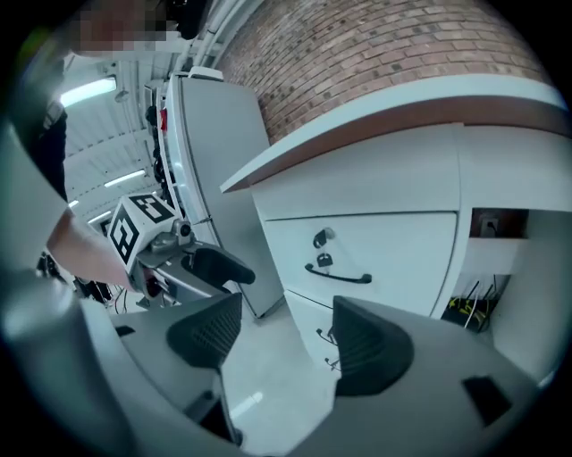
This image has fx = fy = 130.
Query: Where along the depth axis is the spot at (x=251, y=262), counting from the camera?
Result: Approx. 28.6in.
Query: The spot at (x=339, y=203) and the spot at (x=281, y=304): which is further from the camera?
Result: The spot at (x=281, y=304).
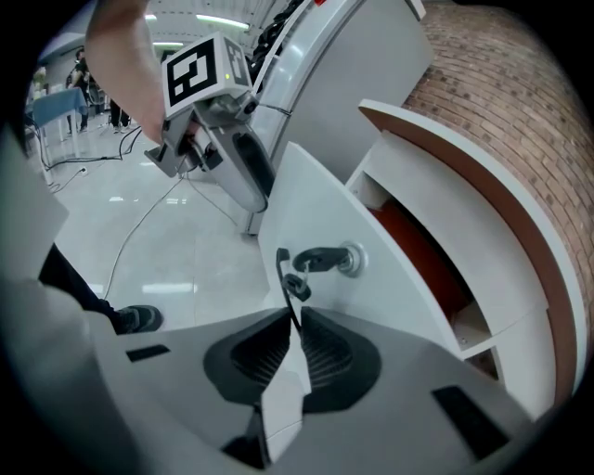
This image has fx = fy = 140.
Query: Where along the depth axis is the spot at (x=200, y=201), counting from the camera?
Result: Approx. 33.8in.
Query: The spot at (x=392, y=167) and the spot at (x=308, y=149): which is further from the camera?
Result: The spot at (x=308, y=149).
